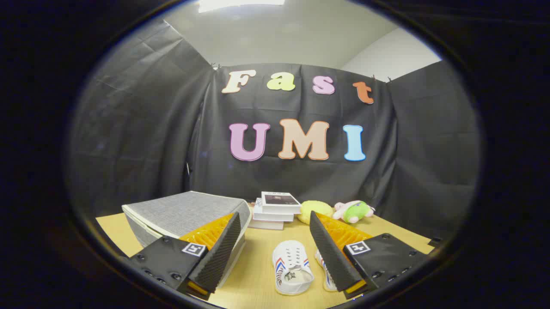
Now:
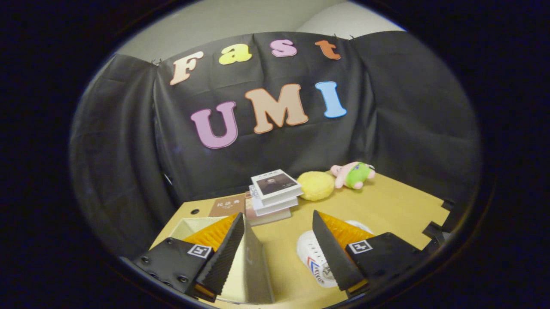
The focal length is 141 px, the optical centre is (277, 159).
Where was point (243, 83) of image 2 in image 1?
[282, 110]
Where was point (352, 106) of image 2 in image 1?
[372, 153]
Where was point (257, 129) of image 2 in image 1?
[281, 154]
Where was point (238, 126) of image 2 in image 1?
[265, 147]
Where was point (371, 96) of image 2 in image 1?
[392, 145]
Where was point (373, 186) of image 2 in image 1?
[368, 225]
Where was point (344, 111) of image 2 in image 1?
[363, 157]
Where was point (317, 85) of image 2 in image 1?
[344, 127]
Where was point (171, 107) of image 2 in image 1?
[216, 112]
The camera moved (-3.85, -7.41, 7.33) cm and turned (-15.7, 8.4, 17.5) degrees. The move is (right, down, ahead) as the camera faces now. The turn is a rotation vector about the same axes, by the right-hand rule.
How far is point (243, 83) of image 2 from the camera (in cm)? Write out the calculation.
Same point in image 1: (282, 110)
Lens distortion: too large to triangulate
Depth ≈ 76.4 cm
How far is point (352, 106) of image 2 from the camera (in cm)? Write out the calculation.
Same point in image 1: (372, 153)
Lens distortion: too large to triangulate
Depth ≈ 88.0 cm
